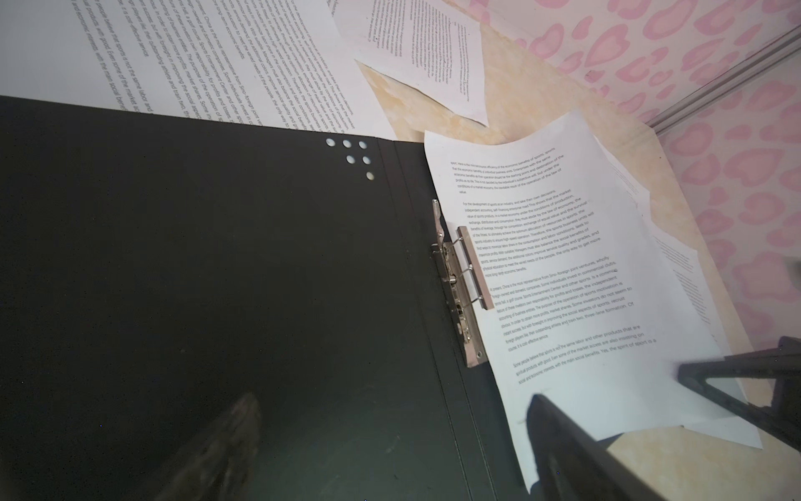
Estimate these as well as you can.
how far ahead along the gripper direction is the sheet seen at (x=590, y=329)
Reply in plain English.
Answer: Around 13.8 cm forward.
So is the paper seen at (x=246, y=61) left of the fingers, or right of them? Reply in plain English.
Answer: Left, I think.
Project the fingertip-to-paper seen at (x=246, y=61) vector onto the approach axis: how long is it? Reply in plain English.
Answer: 20.9 cm or so.
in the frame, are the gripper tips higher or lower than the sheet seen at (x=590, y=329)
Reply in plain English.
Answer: In the frame, the gripper tips appear lower than the sheet seen at (x=590, y=329).
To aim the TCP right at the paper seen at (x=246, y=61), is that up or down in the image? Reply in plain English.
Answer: In the picture, up.
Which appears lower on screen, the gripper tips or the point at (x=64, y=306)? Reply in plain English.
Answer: The gripper tips are lower in the 2D image.
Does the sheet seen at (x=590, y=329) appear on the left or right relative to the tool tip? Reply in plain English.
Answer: My answer: right.
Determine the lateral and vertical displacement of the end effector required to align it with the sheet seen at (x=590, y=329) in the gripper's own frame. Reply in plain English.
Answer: It's 18.9 cm right and 9.1 cm down in the gripper's frame.
